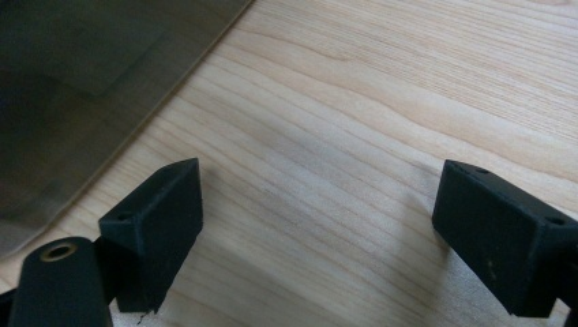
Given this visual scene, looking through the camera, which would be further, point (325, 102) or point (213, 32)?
point (213, 32)

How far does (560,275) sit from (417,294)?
39 mm

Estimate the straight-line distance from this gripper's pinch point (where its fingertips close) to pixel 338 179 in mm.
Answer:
10

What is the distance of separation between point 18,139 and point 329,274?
0.126 metres

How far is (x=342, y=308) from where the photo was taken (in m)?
0.089

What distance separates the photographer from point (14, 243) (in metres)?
0.097

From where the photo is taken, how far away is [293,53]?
0.454 feet

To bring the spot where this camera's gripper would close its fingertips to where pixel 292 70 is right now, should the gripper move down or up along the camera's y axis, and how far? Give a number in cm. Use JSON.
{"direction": "up", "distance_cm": 4.9}

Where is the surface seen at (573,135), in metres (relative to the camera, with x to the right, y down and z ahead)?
(0.113, -0.011, 0.117)

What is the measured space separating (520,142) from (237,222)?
113mm

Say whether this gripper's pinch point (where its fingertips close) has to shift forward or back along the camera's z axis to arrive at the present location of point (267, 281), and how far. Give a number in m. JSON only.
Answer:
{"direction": "back", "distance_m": 0.020}

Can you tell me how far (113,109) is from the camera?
12.3 cm

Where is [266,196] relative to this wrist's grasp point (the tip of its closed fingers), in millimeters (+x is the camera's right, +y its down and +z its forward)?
(-17, 5, -7)

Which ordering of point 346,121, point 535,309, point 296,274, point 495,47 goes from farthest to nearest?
point 495,47 → point 346,121 → point 296,274 → point 535,309

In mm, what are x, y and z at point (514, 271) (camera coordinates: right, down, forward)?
(49, 23, 63)

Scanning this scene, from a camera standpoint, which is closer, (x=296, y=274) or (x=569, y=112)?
(x=296, y=274)

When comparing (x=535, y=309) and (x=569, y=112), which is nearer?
(x=535, y=309)

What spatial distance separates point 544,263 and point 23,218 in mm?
148

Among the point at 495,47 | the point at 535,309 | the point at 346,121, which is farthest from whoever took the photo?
the point at 495,47

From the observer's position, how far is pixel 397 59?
0.448 ft

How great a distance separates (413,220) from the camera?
0.332 ft

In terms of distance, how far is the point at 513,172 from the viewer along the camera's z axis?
10.9 cm

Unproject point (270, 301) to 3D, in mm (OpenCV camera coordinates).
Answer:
(-5, 42, 90)

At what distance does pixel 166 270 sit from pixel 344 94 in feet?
0.312

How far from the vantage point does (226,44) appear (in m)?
0.142

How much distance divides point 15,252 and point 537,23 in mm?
241

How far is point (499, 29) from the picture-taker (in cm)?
14.6
